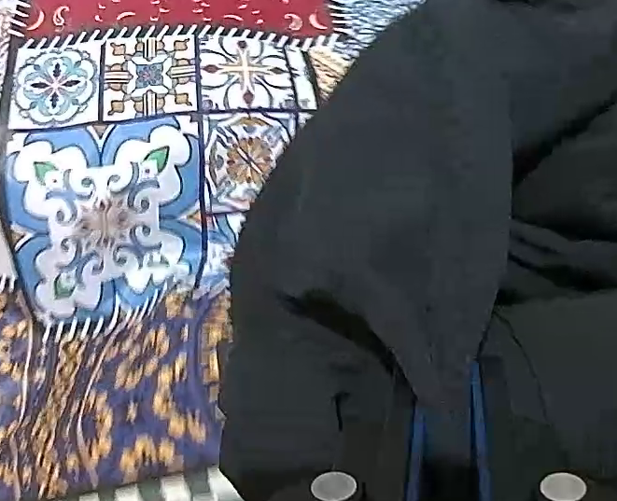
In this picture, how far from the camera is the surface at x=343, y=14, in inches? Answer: 16.4 in
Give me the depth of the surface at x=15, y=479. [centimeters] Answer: 29.4 cm
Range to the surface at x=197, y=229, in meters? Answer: 0.358 m
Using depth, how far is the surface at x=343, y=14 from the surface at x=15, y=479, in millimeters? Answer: 395 mm
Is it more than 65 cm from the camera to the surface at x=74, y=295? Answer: no
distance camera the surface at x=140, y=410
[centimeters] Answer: 26.9 cm
